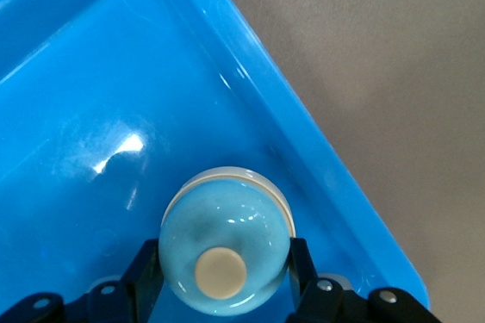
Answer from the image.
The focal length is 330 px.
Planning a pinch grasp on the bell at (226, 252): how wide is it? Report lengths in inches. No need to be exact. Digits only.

2

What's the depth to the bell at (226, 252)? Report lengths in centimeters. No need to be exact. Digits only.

12

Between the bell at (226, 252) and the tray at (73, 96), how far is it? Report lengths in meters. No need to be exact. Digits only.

0.12

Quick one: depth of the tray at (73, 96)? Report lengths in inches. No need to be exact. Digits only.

7

